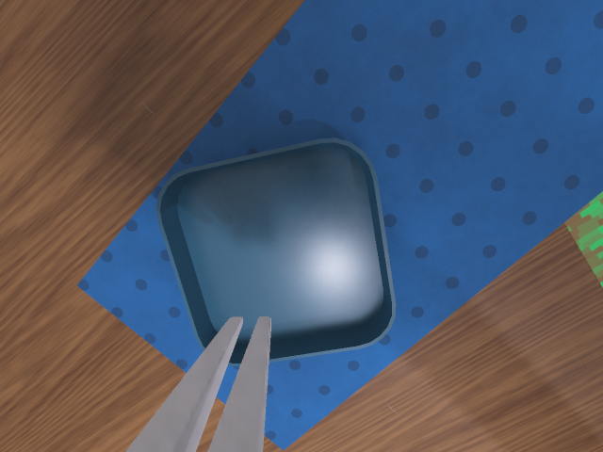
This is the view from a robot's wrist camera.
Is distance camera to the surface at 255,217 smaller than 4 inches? No.
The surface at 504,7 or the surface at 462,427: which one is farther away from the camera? surface at 462,427
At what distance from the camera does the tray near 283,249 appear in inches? 7.0
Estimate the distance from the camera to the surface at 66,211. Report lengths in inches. 7.2
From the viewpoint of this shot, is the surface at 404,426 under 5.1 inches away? No.
